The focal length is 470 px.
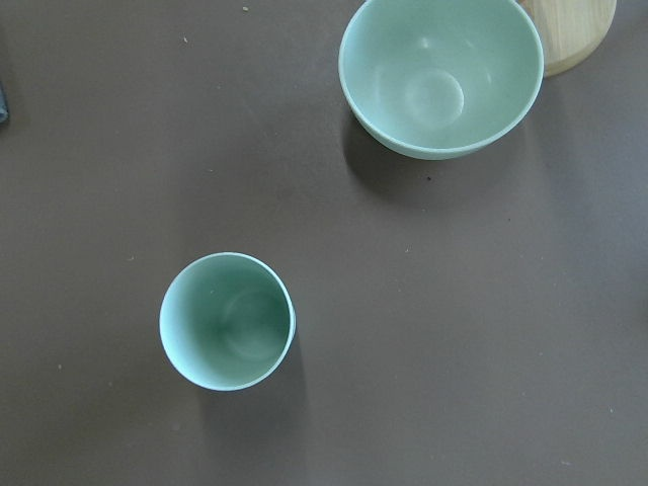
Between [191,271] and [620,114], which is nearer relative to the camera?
[191,271]

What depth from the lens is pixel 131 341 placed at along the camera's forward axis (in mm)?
347

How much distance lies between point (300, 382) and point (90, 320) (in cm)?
16.5

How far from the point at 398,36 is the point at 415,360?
0.787 ft

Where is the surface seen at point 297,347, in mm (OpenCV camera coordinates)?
(-20, 77, 337)

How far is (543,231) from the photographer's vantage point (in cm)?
34.0

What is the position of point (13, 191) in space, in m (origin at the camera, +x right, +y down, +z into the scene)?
(-0.253, -0.040, 0.378)

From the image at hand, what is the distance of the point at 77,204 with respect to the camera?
0.372m

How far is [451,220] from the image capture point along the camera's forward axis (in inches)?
13.66

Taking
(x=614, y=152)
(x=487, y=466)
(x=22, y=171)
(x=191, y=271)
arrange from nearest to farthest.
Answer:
(x=191, y=271) < (x=487, y=466) < (x=614, y=152) < (x=22, y=171)

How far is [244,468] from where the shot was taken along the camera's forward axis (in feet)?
1.062

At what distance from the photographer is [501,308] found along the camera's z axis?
1.088 feet

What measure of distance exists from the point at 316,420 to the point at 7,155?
0.328 m

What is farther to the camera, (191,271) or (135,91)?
(135,91)

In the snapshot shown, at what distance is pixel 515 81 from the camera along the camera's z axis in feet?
1.055

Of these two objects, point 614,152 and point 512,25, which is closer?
point 512,25

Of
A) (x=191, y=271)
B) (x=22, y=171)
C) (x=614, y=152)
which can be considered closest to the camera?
(x=191, y=271)

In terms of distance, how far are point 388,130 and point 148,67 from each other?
0.689ft

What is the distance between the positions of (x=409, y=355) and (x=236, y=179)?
0.186 metres

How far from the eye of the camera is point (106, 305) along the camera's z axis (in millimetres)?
354

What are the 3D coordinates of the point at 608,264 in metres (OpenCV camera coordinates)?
(0.201, 0.016, 0.332)

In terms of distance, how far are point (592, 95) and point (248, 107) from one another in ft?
0.877

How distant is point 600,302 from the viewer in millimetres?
327
